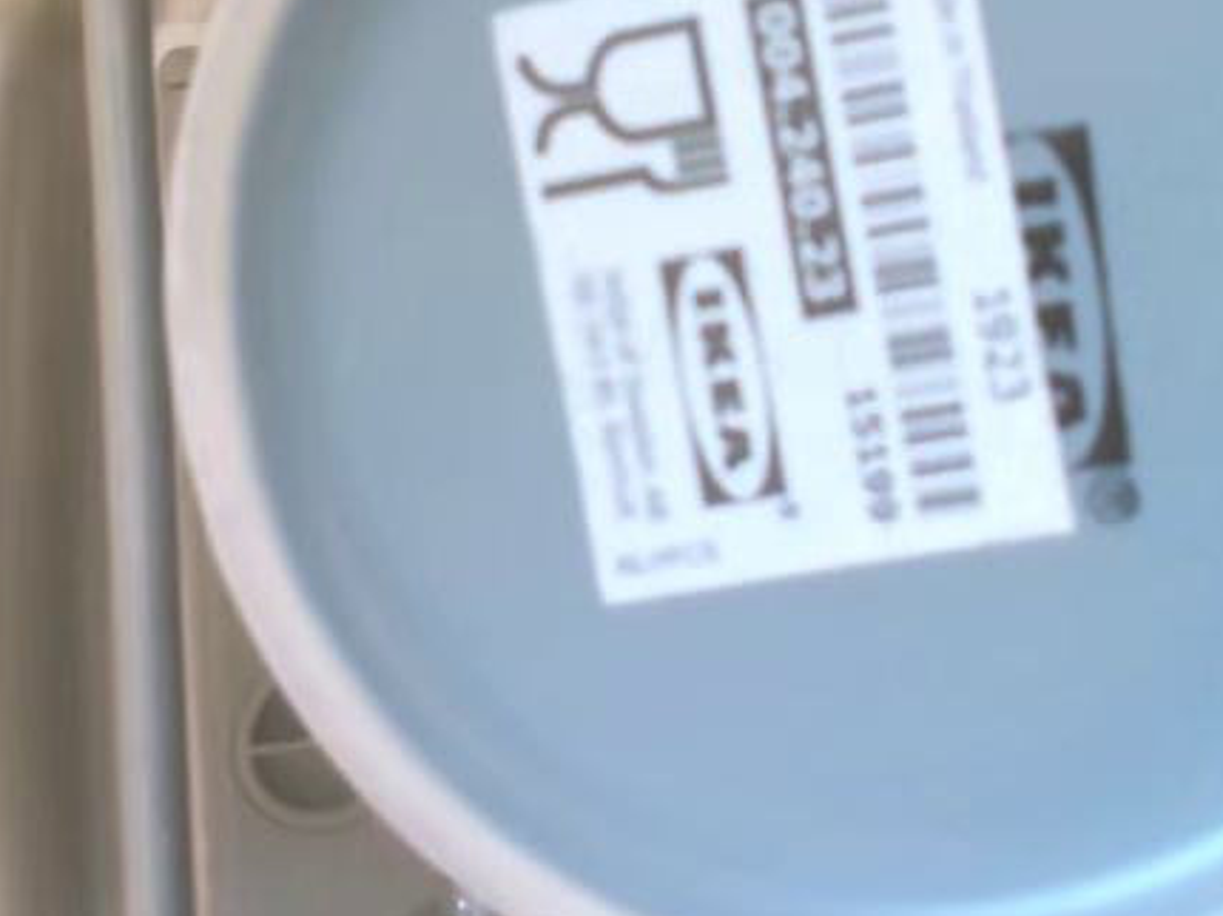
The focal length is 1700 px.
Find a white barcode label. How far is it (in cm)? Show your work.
Position in the image: (760, 143)
Edges: (546, 311), (1016, 224)
Span in pixels = sqrt((1016 - 546)^2 + (311 - 224)^2) = 478 px
Actual span ≈ 2.5 cm
Distance = focal length * actual span / span in pixels = 1700 * 2.5 / 478 = 8.9 cm
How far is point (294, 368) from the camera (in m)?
0.092
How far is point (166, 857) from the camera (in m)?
0.130
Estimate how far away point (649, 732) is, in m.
0.090
